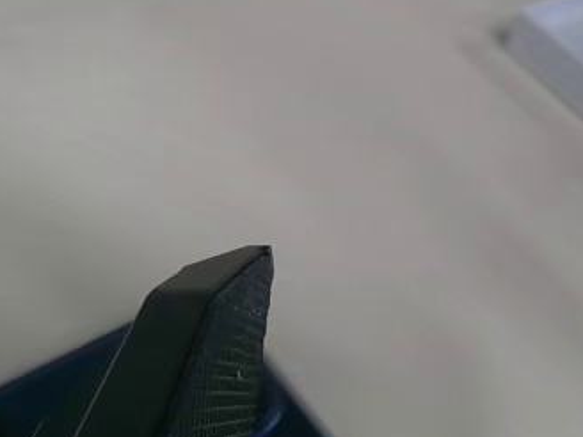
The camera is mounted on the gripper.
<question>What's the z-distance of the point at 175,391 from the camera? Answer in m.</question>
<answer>0.067 m</answer>
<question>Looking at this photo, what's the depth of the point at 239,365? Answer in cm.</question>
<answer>8.6 cm</answer>
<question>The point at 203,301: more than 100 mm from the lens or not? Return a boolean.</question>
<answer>False</answer>
